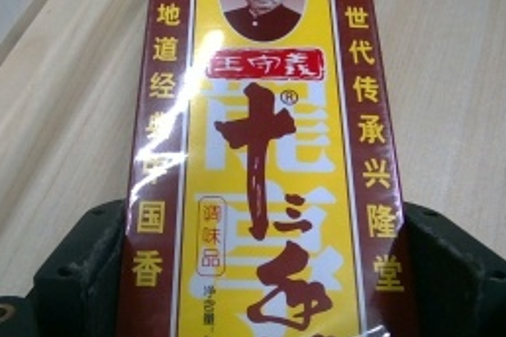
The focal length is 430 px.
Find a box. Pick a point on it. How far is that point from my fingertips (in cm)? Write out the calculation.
Where the fingertips would meet: pixel (258, 232), depth ≈ 11.4 cm
Box: pixel (265, 283), depth ≈ 7.5 cm
Ahead = object depth − fingertip depth = 7.5 − 11.4 = -3.9 cm
Right of the fingertips ≈ -0.2 cm
Down from the fingertips ≈ 0.6 cm
Total distance = √(ahead² + right² + down²) = √((-3.9)² + (-0.2)² + 0.6²) = 4.0 cm
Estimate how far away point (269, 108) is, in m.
0.087
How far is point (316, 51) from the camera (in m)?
0.092
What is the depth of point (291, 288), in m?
0.075
